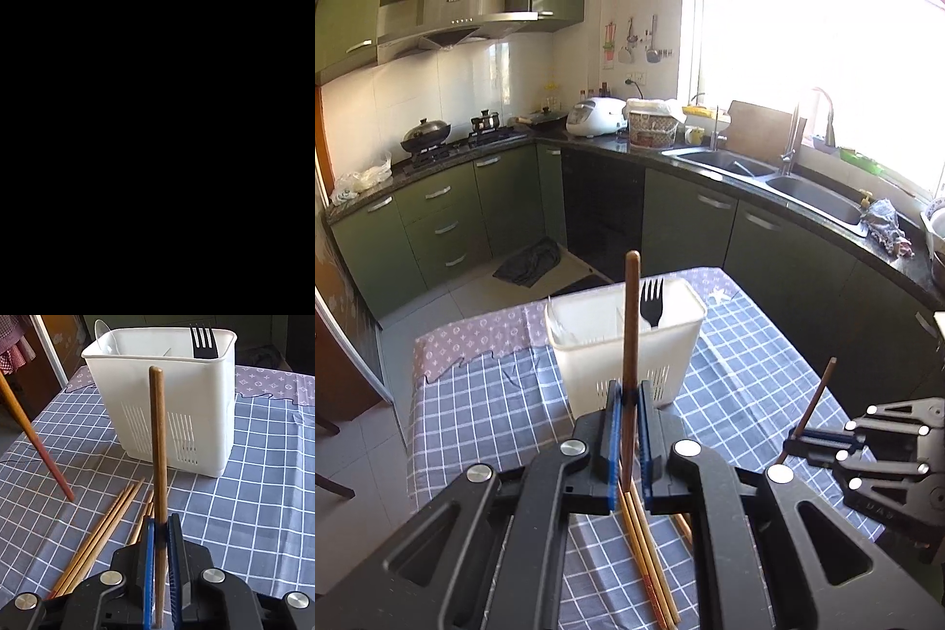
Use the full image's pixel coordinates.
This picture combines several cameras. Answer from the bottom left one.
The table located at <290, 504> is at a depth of 10.7 inches.
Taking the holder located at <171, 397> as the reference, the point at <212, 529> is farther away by 1.5 inches.
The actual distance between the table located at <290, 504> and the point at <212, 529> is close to 3.6 inches.
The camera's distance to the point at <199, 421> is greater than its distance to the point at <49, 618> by 7.1 inches.
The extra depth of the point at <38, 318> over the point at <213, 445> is 30.0 inches.
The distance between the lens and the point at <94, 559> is 10.9 inches.
